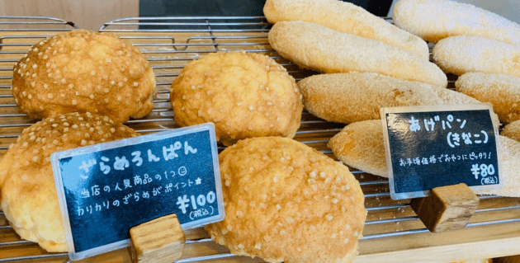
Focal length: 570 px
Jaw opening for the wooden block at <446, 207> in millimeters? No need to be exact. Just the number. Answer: 29
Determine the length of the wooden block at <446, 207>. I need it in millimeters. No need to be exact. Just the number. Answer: 42
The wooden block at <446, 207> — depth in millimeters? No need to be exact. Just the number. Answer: 373
